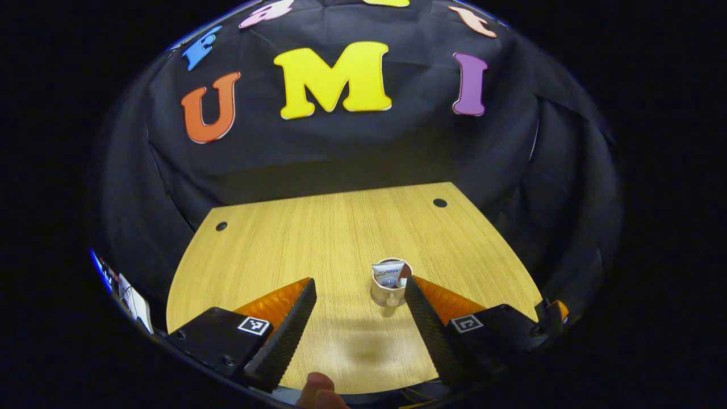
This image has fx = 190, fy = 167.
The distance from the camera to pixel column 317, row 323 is 26.8 cm.
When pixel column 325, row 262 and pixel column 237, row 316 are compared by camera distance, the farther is pixel column 325, row 262.
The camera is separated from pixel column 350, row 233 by 47.1 cm.
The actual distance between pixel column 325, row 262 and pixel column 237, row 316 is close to 34.1 cm.
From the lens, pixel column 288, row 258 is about 40.1 cm away.
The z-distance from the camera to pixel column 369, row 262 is 39.3 cm.
